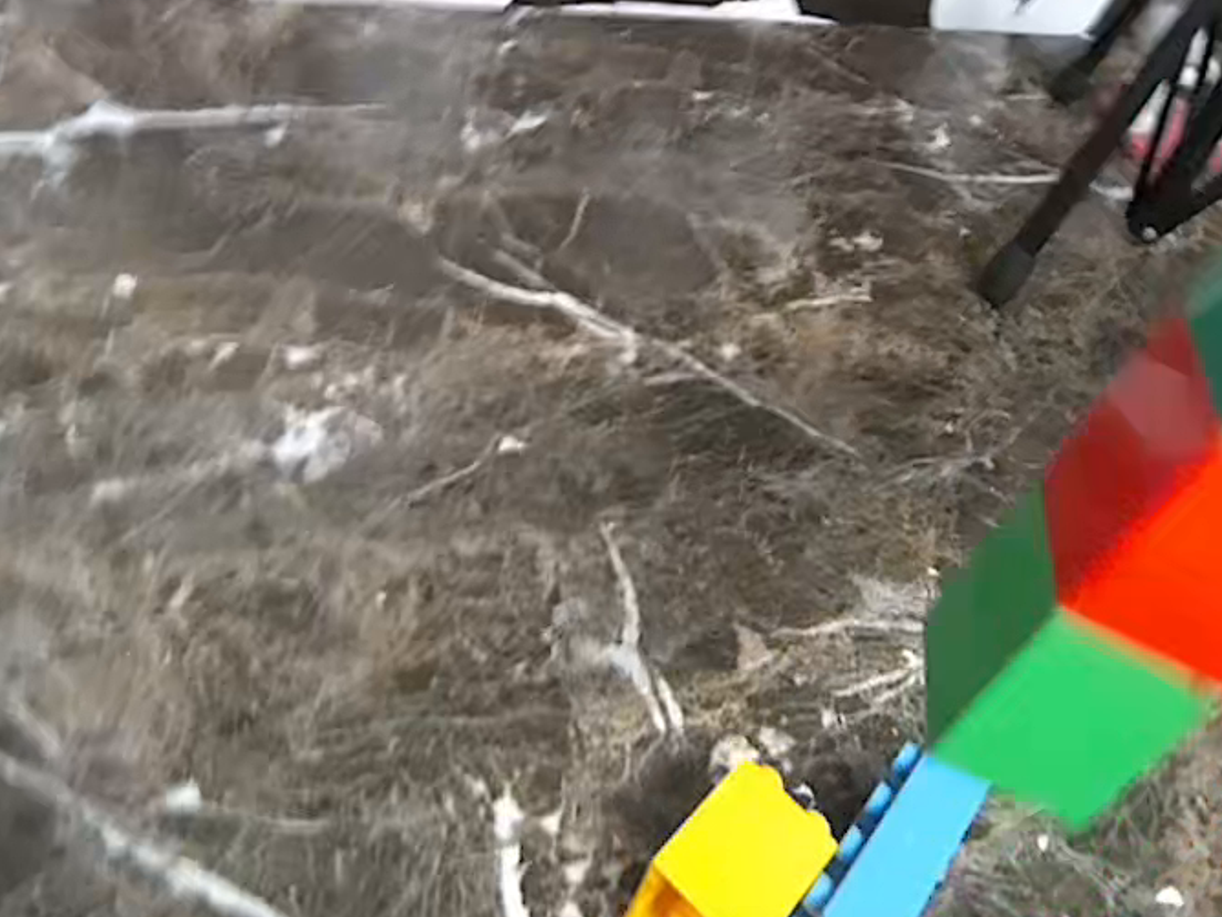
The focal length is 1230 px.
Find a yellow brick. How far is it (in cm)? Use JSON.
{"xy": [741, 861], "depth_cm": 30.0}
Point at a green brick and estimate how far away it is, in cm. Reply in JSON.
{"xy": [1058, 709], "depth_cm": 19.5}
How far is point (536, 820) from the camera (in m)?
0.325
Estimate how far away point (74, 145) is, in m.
0.443
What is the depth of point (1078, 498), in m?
0.192
